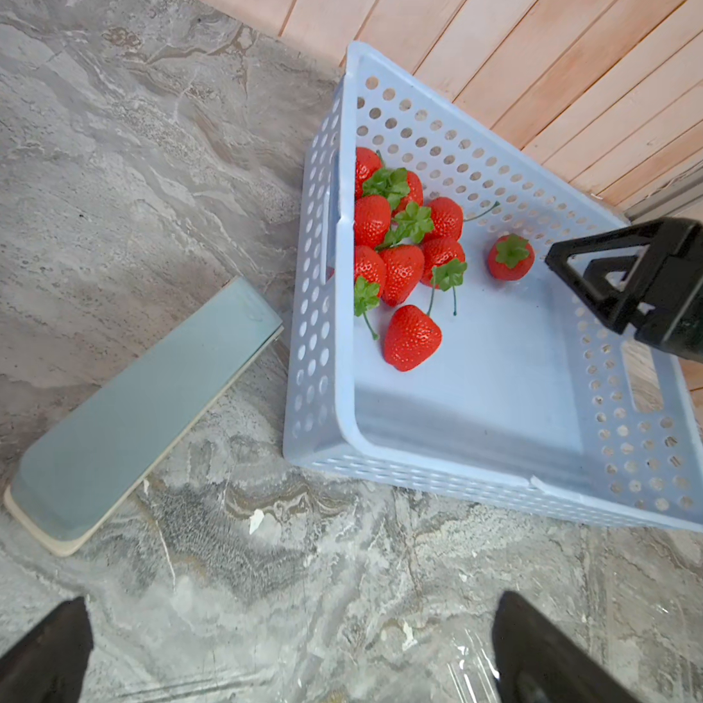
Question: The flat grey-green case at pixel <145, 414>: how far in front of the fingers, along the direction the hand points in centimetres?
Answer: Looks like 7.9cm.

Question: Which direction, left or right, aligns the end effector with the flat grey-green case?
Answer: Pretty sure it's left.

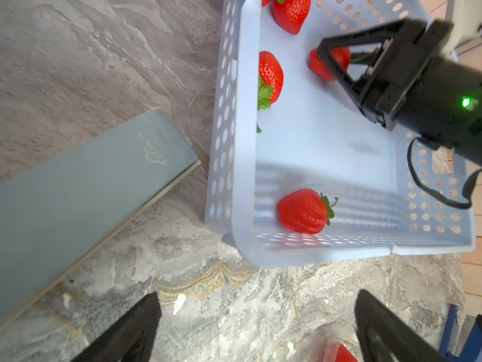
Question: Which direction, left or right, aligns the end effector with the grey-green flat book at pixel <66, 194>?
Answer: Pretty sure it's left.

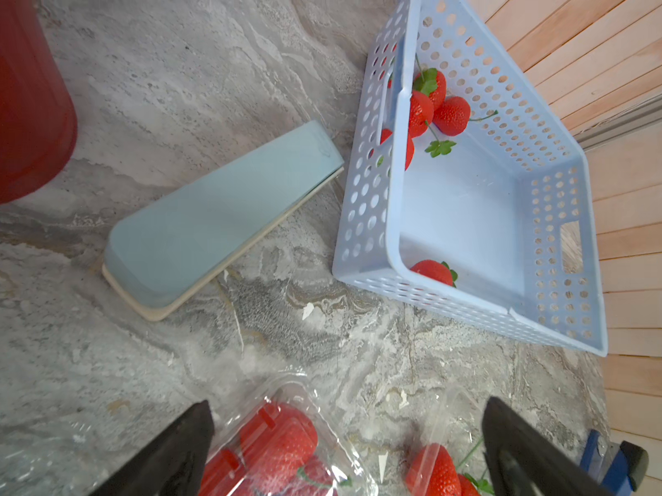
Question: Which direction, left or right, aligns the end effector with the blue basket at pixel <368, 172>?
Answer: Pretty sure it's right.

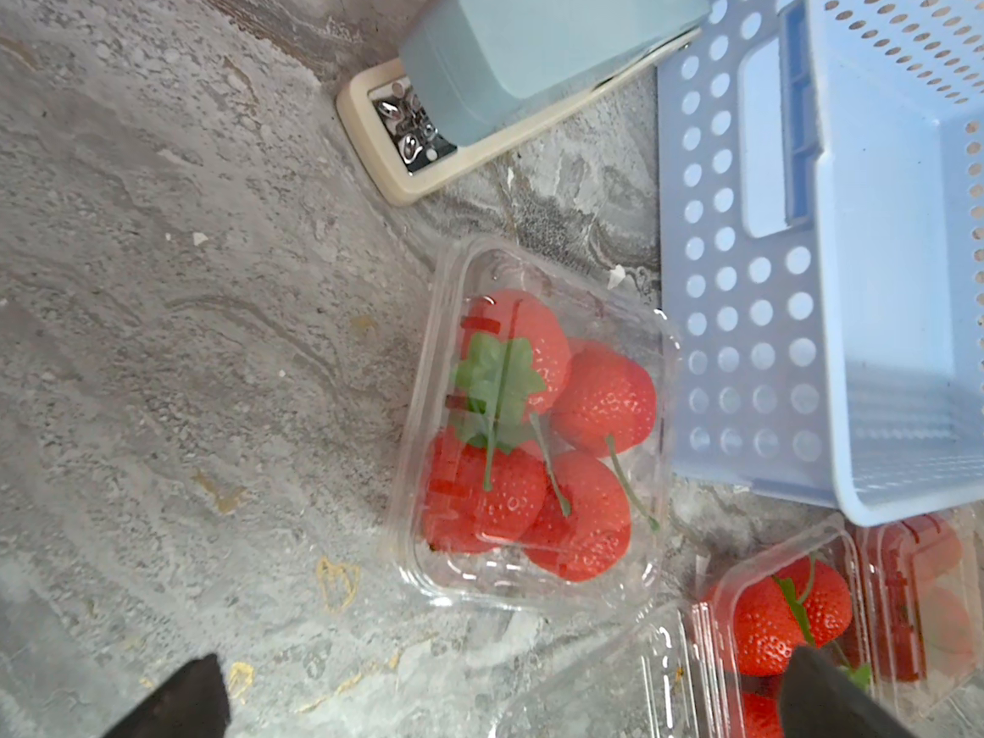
Question: Which direction, left or right, aligns the end effector with the closed container at pixel <538, 442>?
Answer: Pretty sure it's right.

